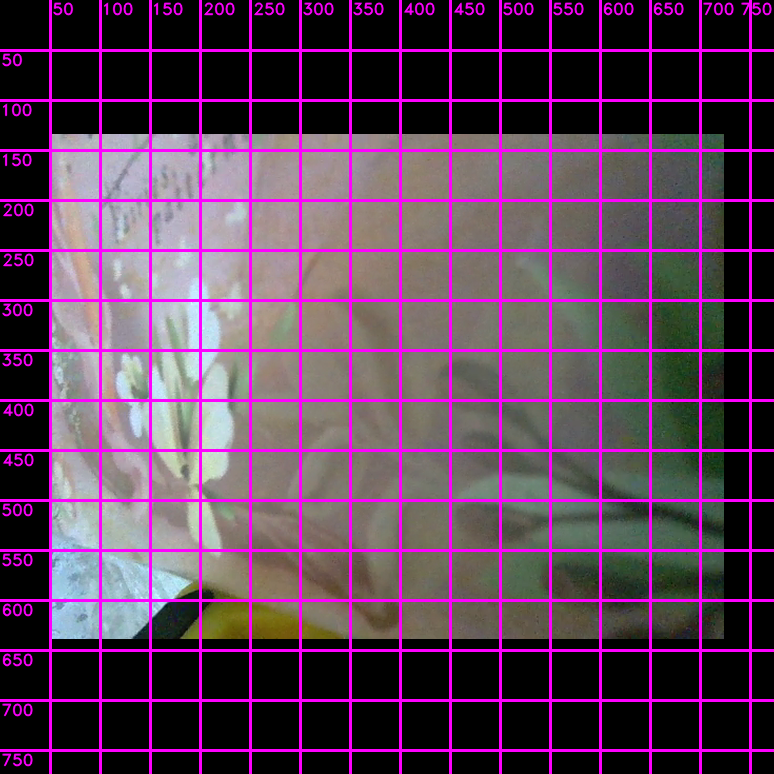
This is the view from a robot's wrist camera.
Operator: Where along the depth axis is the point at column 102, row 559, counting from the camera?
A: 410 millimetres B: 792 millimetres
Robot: A: 410 millimetres
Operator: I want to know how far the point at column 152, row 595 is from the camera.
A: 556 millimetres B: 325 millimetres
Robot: B: 325 millimetres
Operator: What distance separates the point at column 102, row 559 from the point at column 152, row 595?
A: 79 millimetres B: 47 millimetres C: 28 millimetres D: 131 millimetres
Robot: D: 131 millimetres
